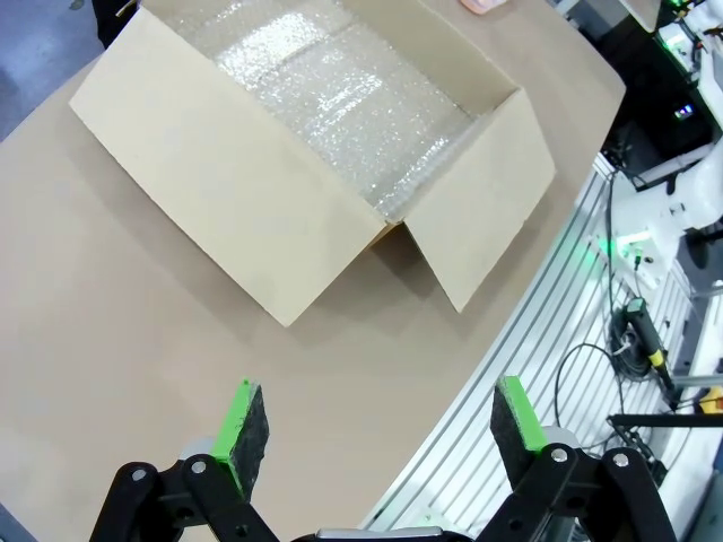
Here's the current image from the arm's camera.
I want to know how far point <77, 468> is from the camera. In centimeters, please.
30.7 centimeters, roughly.
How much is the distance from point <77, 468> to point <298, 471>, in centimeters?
My estimate is 23.1 centimeters.
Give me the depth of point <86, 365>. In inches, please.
13.0 inches or so.
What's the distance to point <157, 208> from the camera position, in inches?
Somewhere near 15.0 inches.
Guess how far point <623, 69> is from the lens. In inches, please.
Roughly 53.7 inches.
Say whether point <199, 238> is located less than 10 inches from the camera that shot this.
No.
